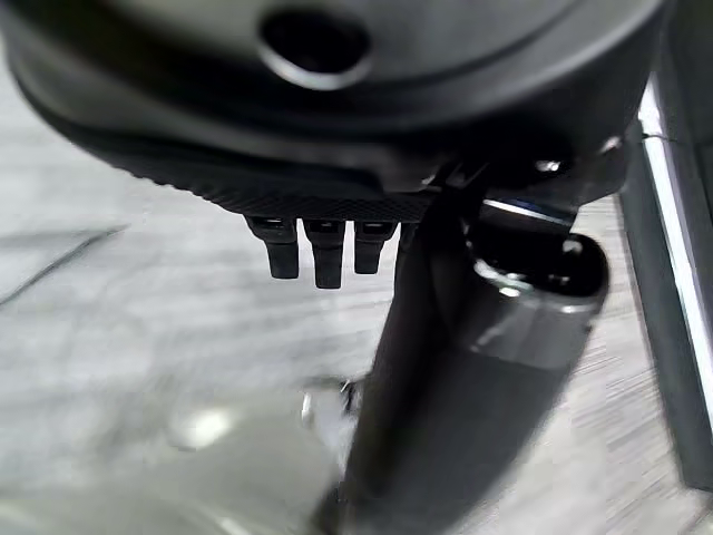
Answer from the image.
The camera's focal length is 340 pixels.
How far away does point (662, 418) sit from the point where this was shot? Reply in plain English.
From where the picture was taken, point (662, 418) is about 39.5 in away.
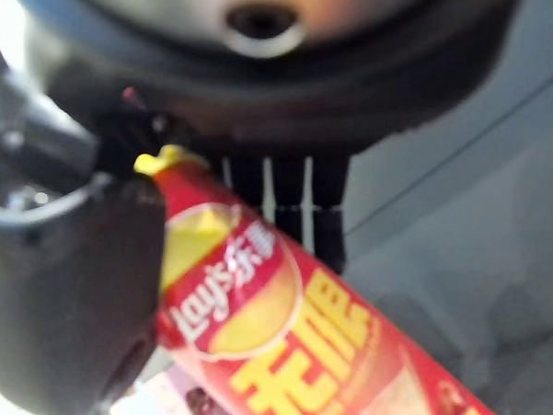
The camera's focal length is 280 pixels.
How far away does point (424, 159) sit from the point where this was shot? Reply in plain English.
From where the picture was taken, point (424, 159) is about 11.5 in away.
